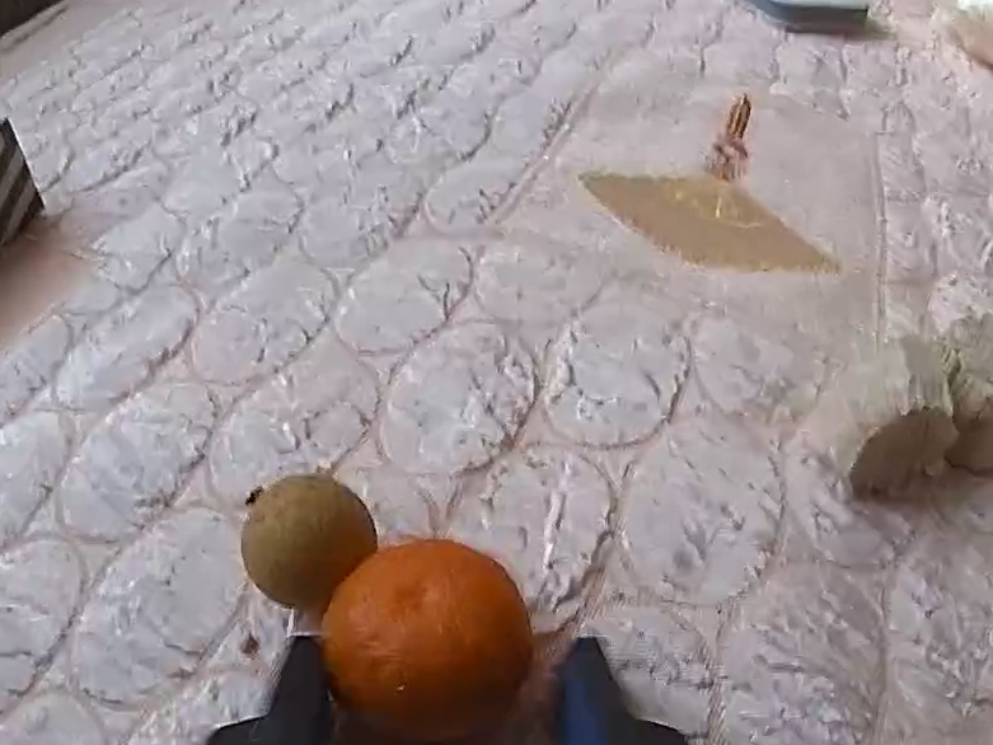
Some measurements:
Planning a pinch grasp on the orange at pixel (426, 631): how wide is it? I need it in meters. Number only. 0.03
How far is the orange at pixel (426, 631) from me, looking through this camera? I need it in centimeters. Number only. 10
